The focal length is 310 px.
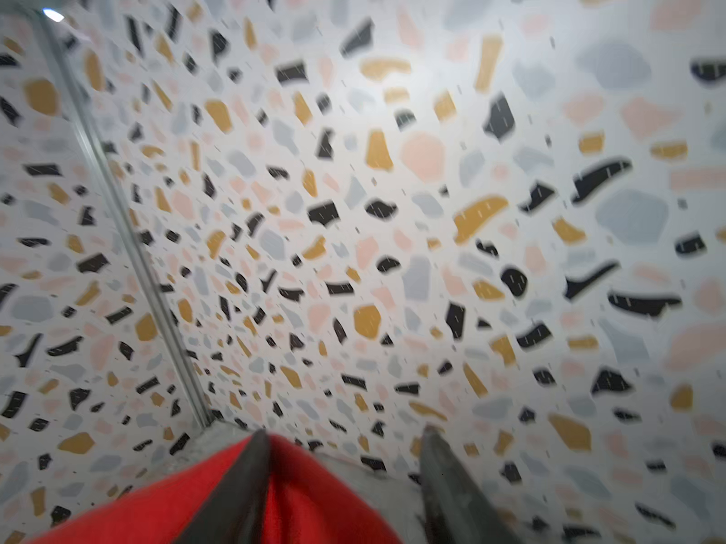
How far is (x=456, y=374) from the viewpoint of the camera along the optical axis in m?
0.490

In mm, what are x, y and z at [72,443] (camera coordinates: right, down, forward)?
(-616, 339, 613)

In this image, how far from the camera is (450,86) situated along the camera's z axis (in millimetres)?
361

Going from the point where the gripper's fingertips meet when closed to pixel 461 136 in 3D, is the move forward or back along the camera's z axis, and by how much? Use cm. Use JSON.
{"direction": "forward", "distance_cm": 27.9}

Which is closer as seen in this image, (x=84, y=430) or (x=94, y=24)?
(x=94, y=24)

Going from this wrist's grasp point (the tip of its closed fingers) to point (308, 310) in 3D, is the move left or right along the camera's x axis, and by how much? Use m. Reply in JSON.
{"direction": "left", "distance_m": 0.098}

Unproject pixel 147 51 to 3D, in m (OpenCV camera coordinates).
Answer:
(-0.378, -0.362, 0.510)

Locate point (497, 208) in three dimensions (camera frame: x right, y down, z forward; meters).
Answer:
(0.163, -0.073, 0.384)

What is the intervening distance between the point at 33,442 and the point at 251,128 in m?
0.709

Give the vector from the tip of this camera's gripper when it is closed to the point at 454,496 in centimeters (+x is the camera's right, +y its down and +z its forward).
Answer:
(2.7, -0.3, -2.5)

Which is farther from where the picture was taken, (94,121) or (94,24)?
(94,121)

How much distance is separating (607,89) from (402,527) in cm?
64.3

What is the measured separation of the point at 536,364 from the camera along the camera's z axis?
431 mm

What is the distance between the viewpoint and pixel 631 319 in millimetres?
366

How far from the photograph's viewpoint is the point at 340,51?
1.292 feet

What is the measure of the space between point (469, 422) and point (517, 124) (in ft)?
1.364

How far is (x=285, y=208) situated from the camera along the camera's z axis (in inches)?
20.21

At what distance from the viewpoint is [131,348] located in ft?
2.335

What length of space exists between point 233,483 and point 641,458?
0.548 meters

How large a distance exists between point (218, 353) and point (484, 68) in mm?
756

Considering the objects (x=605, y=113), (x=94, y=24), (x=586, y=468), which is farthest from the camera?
(x=94, y=24)

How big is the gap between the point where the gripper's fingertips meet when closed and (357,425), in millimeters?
588

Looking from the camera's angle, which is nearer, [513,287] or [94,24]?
[513,287]

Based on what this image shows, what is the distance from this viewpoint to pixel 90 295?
643mm

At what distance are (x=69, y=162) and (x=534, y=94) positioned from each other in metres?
0.847

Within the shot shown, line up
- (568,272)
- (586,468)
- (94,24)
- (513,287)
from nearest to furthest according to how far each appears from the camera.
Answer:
1. (568,272)
2. (513,287)
3. (586,468)
4. (94,24)

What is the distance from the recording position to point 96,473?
2.132 feet
